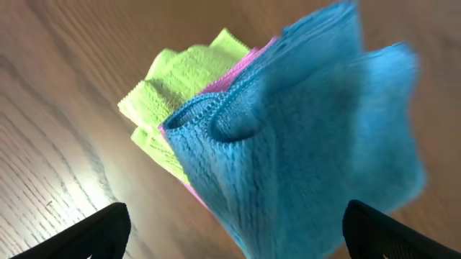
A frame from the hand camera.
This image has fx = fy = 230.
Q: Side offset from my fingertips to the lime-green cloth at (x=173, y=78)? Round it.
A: Around 2 in left.
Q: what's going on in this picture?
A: a few colourful cloths are stacked in a loose pile on a brown wooden surface, with dark gripper tips showing at the bottom corners.
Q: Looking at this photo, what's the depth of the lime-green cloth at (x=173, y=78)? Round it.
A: It's roughly 8 in from the lens.
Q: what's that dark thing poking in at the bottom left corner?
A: a gripper fingertip
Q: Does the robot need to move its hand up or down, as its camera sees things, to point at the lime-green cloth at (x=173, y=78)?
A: Camera frame says up.
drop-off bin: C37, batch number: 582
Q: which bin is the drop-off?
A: bin C37
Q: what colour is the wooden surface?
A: it's brown.
